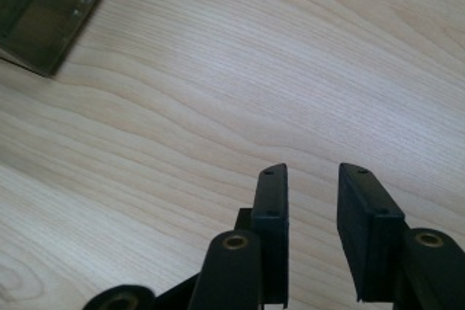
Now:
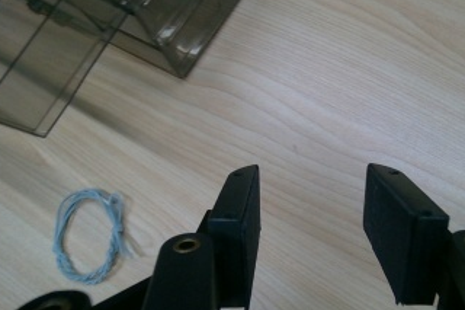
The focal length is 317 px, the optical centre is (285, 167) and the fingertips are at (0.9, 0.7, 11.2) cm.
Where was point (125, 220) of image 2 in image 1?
out of view
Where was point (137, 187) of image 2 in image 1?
out of view
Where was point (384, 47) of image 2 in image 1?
[288, 21]
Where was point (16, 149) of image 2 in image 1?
out of view
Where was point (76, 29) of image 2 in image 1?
out of view
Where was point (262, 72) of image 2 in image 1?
[147, 62]
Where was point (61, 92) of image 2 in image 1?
out of view
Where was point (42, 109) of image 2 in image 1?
out of view
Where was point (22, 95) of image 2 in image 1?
out of view
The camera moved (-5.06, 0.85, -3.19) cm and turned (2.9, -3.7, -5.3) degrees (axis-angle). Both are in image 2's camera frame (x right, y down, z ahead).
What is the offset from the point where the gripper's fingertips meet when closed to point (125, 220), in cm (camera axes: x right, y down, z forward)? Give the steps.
In image 1: out of view, so can't triangulate
Depth ~ 21.6 cm
Right of the camera = (x - centre x) * depth / focal length = (125 - 285) * 21.6 / 317 = -10.9 cm
Down from the camera = (y - centre y) * depth / focal length = (220 - 167) * 21.6 / 317 = 3.6 cm
From the fingertips = (right, down, depth) - fingertips = (-10.9, 3.6, 21.6) - (0.9, 0.7, 11.2) = (-11.8, 2.9, 10.4) cm
Between the fingers? no
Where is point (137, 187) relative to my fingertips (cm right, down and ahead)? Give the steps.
In image 1: out of view, so can't triangulate
Depth ~ 22.1 cm
Right of the camera = (x - centre x) * depth / focal length = (137 - 285) * 22.1 / 317 = -10.3 cm
Down from the camera = (y - centre y) * depth / focal length = (187 - 167) * 22.1 / 317 = 1.4 cm
From the fingertips = (right, down, depth) - fingertips = (-10.3, 1.4, 22.1) - (0.9, 0.7, 11.2) = (-11.2, 0.7, 10.9) cm
Between the fingers? no
